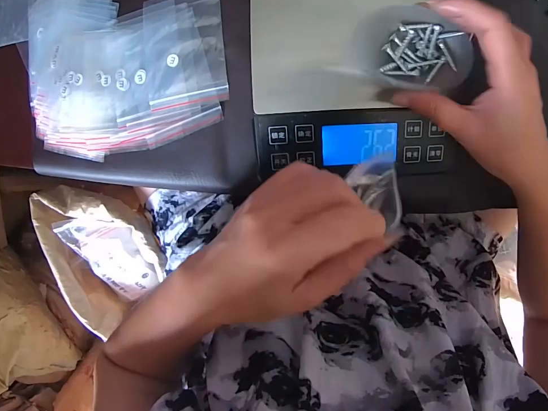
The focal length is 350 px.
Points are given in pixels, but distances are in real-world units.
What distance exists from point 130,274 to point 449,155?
1.447 ft

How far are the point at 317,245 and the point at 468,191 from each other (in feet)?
0.70

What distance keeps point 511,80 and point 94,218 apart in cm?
47.3

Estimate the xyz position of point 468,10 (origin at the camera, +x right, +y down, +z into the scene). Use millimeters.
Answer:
(104, -109, 149)

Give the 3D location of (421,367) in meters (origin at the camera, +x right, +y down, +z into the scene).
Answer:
(0.101, 0.124, 0.223)

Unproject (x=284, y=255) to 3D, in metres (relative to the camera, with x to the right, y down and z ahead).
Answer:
(0.005, 0.023, 0.163)

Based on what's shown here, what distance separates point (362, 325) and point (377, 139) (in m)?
0.15

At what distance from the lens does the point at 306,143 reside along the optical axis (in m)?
0.26

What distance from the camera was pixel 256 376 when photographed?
8.43 inches

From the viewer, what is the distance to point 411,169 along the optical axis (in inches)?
10.64

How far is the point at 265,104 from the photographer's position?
24.0cm

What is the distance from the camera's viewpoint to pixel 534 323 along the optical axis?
10.10 inches

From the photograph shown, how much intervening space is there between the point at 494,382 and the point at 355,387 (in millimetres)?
103

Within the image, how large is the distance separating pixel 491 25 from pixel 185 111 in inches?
9.33

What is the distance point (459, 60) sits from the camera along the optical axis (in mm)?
193

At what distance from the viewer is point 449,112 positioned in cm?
19.0

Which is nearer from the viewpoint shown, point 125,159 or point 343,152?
point 343,152

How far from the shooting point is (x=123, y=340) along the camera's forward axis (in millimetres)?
269

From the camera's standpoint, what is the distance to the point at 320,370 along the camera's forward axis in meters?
0.22
